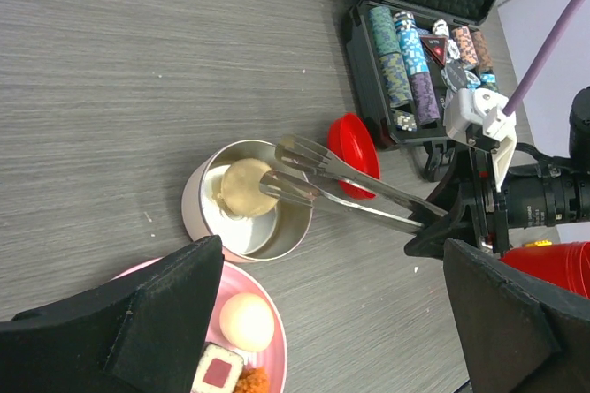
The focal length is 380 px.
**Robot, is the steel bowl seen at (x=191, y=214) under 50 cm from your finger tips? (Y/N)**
Y

